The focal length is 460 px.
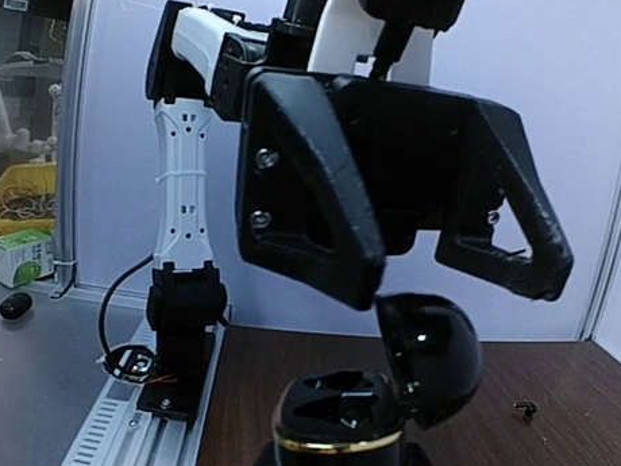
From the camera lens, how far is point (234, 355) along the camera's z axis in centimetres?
62.4

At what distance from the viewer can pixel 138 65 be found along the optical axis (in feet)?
2.14

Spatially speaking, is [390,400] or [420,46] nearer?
[390,400]

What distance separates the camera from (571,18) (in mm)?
667

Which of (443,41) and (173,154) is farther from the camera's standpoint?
(443,41)

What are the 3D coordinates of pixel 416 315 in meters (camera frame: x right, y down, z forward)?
(0.022, 0.018, 0.094)

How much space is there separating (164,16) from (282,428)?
0.48m

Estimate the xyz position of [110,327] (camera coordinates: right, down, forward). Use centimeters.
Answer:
(-29.7, 14.0, 62.6)

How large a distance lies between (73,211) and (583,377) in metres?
0.89

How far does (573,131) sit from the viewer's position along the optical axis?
72.1 cm

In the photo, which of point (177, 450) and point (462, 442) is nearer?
point (177, 450)

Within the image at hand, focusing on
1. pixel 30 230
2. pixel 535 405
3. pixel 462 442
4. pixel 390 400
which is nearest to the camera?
pixel 390 400

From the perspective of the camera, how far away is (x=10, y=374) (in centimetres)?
46.5

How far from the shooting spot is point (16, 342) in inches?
20.97

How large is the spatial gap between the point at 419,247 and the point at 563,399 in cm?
33.8

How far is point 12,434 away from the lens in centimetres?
37.5

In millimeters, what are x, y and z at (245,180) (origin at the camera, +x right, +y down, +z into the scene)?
(-21, -17, 148)

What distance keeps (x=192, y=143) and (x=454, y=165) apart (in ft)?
1.25

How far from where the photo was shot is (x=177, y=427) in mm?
452

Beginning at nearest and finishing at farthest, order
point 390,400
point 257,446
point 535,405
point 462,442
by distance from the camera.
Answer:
point 390,400, point 257,446, point 462,442, point 535,405

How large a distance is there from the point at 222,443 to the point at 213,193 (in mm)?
391

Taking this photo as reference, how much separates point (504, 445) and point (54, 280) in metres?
0.76

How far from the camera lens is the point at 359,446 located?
0.218 feet
